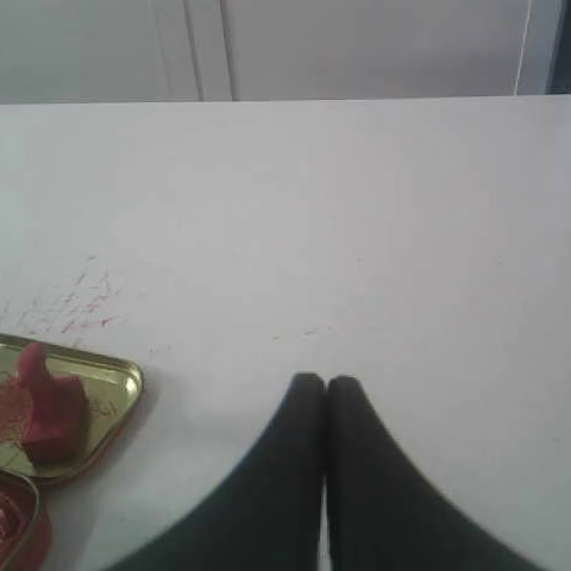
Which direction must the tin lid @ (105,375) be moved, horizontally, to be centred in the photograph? Right
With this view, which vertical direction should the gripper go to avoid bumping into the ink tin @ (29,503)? Up
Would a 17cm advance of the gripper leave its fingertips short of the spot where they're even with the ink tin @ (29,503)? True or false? False
